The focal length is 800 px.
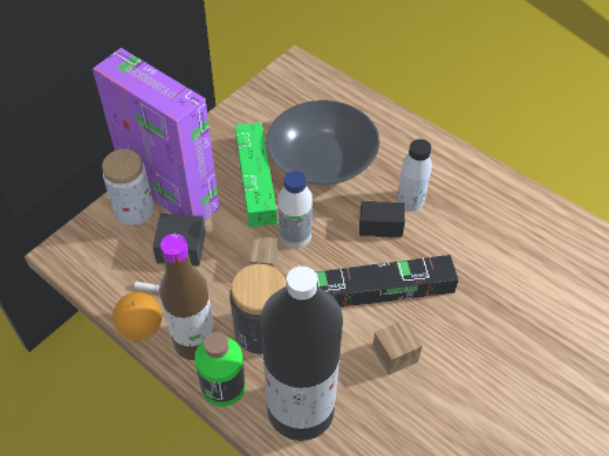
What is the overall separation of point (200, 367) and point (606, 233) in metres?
0.639

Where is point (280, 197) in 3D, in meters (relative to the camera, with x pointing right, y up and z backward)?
(-0.034, 0.042, -1.123)

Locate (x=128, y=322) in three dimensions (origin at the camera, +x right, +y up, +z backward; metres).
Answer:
(-0.236, -0.126, -1.048)

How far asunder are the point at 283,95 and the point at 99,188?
487mm

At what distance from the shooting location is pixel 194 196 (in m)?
1.154

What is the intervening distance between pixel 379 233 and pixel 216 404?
1.176 feet

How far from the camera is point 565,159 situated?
2.106 metres

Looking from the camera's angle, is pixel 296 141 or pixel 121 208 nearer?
pixel 121 208

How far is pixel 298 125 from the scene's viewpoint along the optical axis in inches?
51.82

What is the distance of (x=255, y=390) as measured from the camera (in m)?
1.050

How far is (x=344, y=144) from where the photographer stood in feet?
4.300

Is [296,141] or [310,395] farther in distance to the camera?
[296,141]

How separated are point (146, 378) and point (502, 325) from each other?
885 millimetres

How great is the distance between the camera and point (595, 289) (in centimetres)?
115.2

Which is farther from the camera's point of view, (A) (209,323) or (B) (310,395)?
(A) (209,323)

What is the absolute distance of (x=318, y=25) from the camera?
7.958 feet

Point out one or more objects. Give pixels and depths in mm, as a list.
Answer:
- jar (128,186): 1138 mm
- bottle (301,356): 826 mm
- box (390,281): 1116 mm

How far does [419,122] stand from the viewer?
4.419 ft
